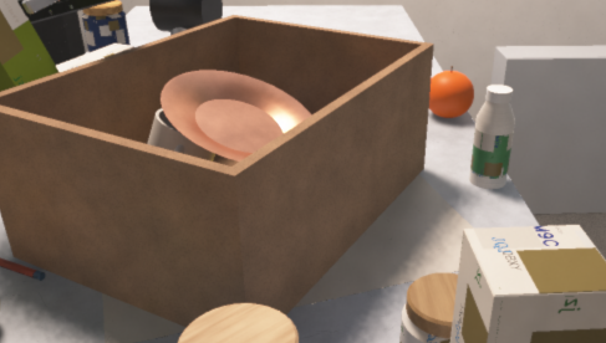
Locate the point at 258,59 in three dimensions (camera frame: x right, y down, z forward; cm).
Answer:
(-6.2, -15.8, 89.3)

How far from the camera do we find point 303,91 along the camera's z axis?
2.867 feet

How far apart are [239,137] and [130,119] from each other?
184mm

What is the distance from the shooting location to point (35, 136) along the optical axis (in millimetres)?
561

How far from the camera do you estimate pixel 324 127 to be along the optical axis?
556 millimetres

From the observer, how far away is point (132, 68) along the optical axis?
2.437ft

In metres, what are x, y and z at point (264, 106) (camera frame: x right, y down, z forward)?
(-0.042, -0.072, 0.698)

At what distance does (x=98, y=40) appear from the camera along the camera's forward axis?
111.0cm

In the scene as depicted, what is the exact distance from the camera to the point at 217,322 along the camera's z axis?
0.415 meters

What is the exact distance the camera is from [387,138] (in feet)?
2.275

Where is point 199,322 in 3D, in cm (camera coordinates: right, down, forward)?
(-6.8, 10.0, 41.6)

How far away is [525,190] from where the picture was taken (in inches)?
91.20

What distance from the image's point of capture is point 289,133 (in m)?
0.520
